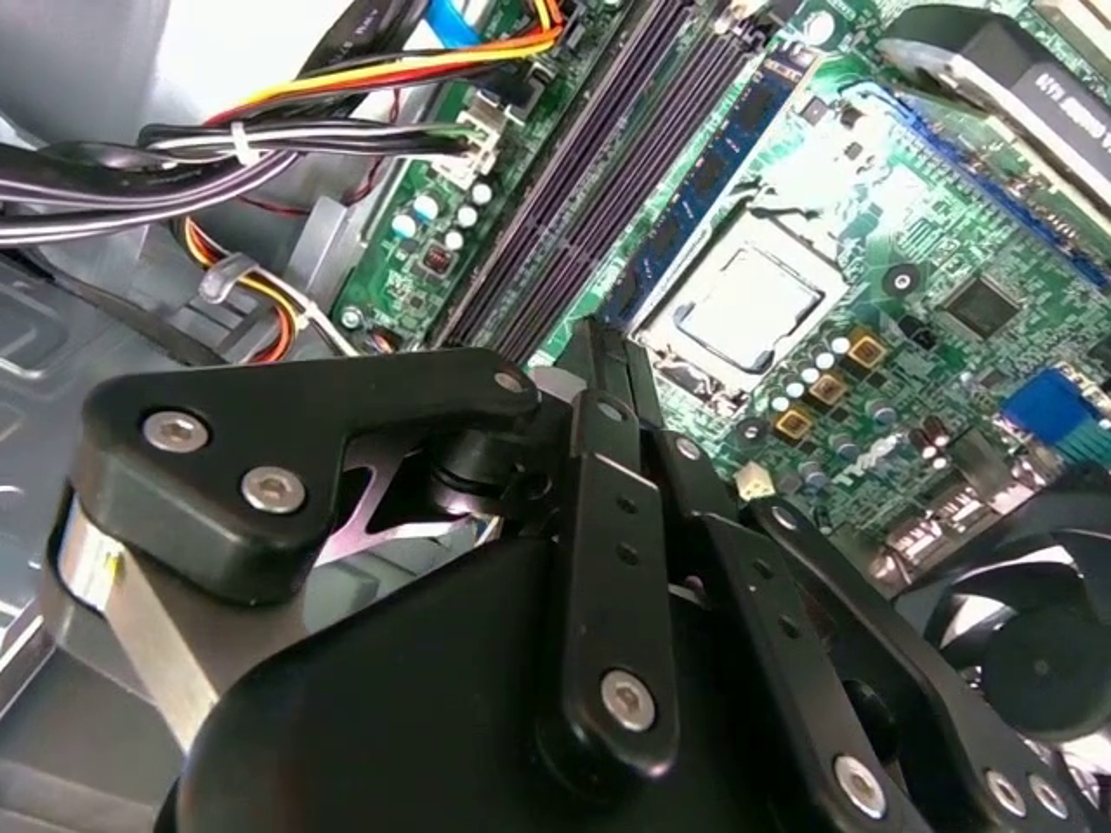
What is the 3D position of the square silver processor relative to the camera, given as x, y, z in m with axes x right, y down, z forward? (0.069, -0.042, 0.227)
